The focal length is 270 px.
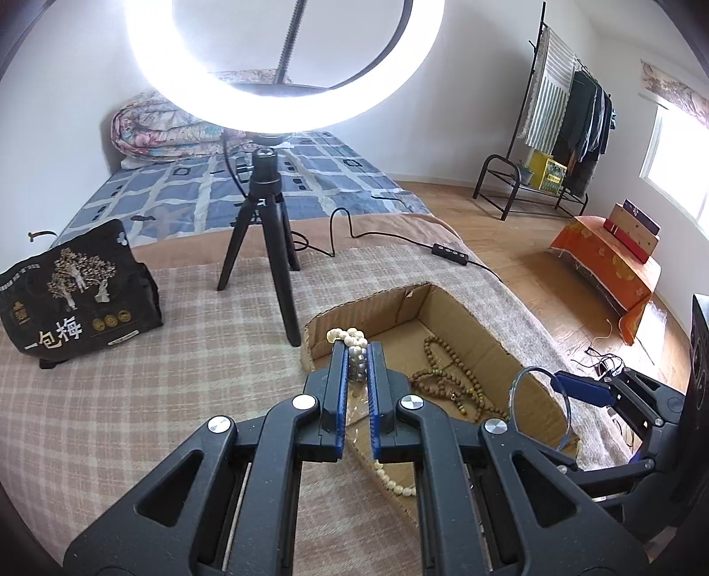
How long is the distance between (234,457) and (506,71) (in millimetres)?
2412

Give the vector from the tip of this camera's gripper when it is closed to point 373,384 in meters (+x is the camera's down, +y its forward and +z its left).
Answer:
(0.002, -0.041, -0.007)

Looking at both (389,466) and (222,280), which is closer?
(389,466)

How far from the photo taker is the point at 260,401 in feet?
0.755

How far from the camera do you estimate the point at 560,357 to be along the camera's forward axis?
31.5 cm

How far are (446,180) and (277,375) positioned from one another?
6.638 ft

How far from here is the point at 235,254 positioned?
30.2 cm

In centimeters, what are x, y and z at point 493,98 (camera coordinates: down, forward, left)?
(-136.4, 152.6, -104.4)

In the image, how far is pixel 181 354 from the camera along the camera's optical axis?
24.7cm

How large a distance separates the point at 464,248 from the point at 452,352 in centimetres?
27.6

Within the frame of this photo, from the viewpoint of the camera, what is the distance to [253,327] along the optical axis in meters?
0.297

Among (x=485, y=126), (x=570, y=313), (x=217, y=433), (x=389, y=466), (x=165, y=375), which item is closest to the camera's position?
(x=217, y=433)

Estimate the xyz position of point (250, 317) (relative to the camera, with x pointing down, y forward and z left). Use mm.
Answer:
(46, 307, 125)

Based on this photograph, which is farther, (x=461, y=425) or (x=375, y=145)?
(x=375, y=145)

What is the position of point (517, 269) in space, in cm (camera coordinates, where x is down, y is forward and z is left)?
(-4.7, 115.6, -78.7)

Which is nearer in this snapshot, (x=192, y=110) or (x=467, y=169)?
(x=192, y=110)

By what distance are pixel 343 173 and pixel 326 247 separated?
1.502ft

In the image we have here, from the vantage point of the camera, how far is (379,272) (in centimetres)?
41.1

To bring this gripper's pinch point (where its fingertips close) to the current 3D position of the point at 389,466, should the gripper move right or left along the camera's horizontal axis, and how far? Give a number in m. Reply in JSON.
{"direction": "right", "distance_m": 0.030}

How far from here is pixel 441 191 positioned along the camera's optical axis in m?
1.797

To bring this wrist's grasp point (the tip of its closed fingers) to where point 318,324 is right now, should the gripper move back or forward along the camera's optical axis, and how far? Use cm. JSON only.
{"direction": "forward", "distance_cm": 11.7}

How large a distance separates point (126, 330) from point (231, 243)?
0.554ft

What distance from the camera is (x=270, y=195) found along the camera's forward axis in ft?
0.786

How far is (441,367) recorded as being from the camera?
0.283m

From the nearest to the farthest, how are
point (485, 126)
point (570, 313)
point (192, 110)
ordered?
point (192, 110)
point (570, 313)
point (485, 126)

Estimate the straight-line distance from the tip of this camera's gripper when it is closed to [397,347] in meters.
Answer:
0.180

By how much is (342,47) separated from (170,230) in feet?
4.454
